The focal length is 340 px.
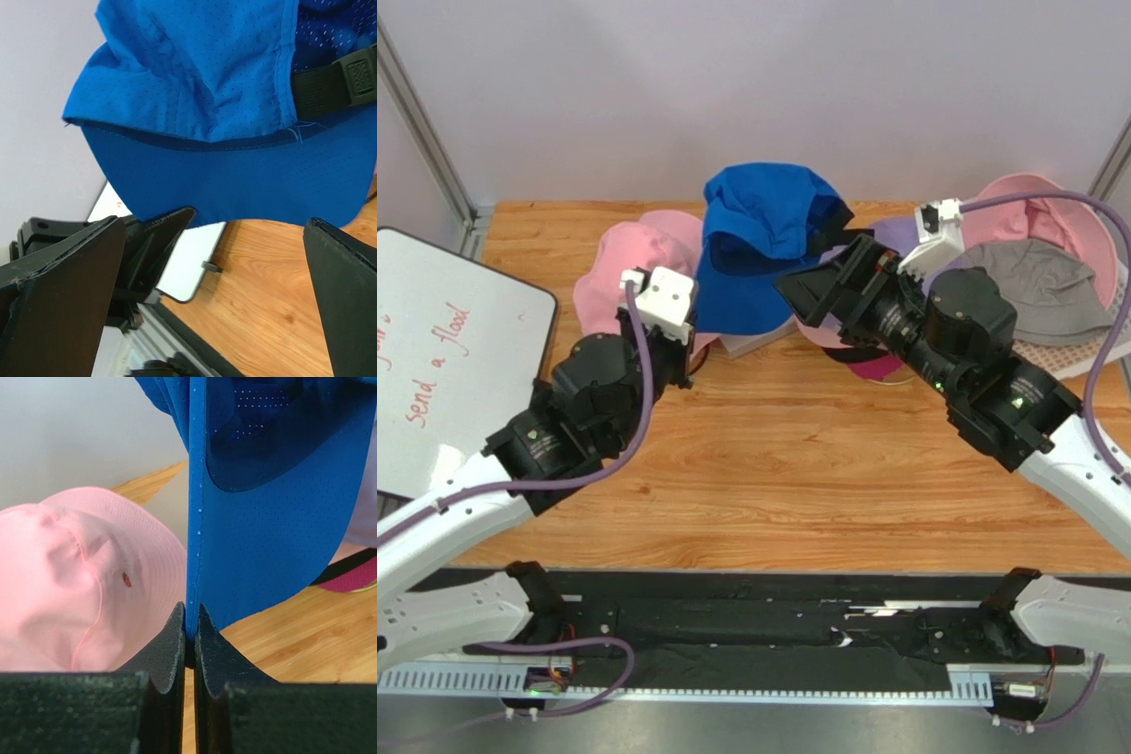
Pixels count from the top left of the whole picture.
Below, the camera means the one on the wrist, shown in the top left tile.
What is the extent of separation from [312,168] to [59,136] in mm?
621

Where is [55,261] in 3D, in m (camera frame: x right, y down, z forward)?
(-0.037, 0.021, 0.097)

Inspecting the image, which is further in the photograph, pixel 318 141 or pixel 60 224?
pixel 60 224

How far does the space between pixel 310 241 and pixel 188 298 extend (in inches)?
21.47

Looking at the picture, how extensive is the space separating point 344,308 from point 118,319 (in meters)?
0.20

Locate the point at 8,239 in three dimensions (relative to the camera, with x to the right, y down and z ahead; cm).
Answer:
(-36.1, 10.3, 70.2)

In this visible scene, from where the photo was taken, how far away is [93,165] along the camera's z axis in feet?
2.52

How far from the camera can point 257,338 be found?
1.797 ft

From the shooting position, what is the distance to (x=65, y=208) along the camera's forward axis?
2.463ft

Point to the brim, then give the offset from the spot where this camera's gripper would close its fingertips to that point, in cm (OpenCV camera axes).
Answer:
(236, 180), offset (2.5, -2.2, 9.8)

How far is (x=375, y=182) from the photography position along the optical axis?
1.570ft

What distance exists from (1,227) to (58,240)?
20.73 inches

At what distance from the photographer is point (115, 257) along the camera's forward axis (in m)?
0.15

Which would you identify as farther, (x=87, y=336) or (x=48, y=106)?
(x=48, y=106)

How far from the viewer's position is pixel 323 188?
22.0cm

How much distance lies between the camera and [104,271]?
13.5 centimetres

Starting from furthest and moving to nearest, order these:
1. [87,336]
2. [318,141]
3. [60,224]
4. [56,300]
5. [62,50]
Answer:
[62,50]
[60,224]
[318,141]
[87,336]
[56,300]

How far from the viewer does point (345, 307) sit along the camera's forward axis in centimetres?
10.0
